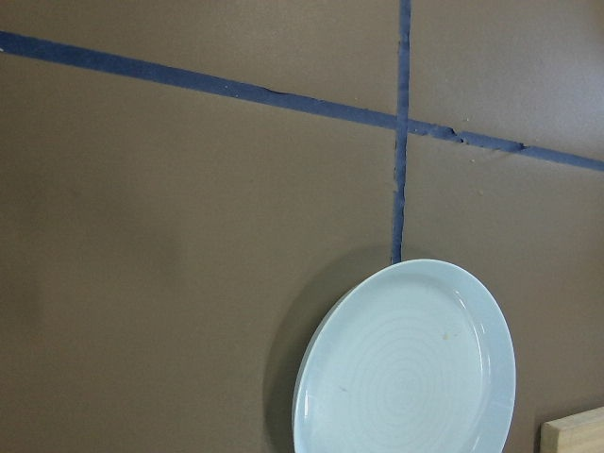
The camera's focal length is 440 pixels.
> is the camera less than 600 millimeters away from the pale bluish-white plate at <406, 363>
Format: JSON
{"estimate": true}
> Estimate the camera's range to point <105, 237>. Report lengths in millimeters. Format: JSON
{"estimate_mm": 221}
> How far does the camera sit from point <276, 401>, in millimeters? Format: JSON
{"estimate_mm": 264}
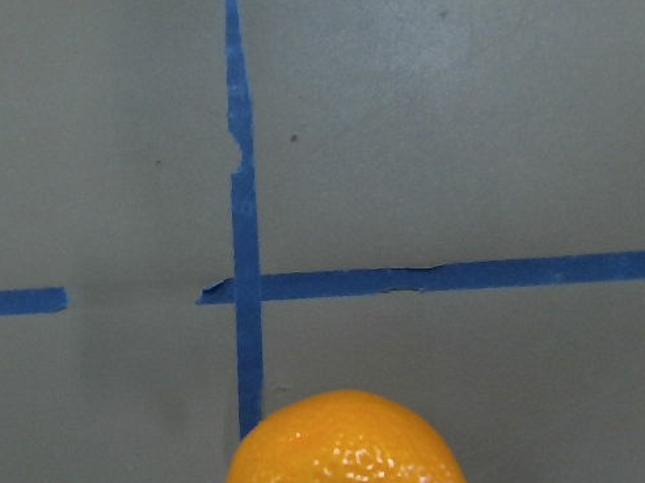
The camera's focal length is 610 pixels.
> is the camera less than 400 millimeters away from point <67, 456>
Format: JSON
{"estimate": true}
> Estimate the camera's range to point <502, 153>. Report lengths in millimeters. Format: JSON
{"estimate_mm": 228}
> How far does the camera sit from point <397, 470>, in millimeters? Format: JSON
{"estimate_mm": 166}
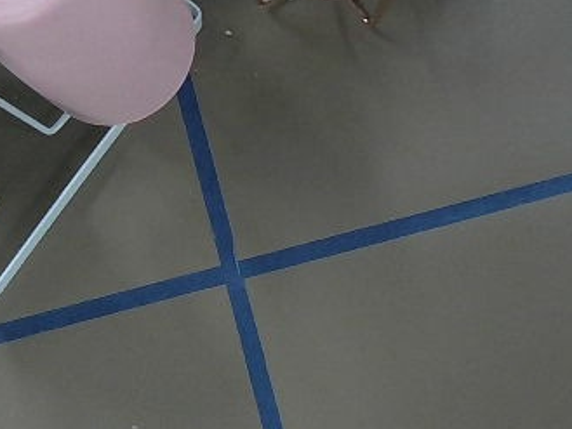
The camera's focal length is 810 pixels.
> is the camera less than 300 millimeters away from point <435, 141>
Format: JSON
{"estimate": false}
> Estimate the camera's range to point <54, 402>. Report lengths in millimeters. Format: JSON
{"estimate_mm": 405}
> How far does the camera sit from point <338, 322>, in millimeters? Format: JSON
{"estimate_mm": 419}
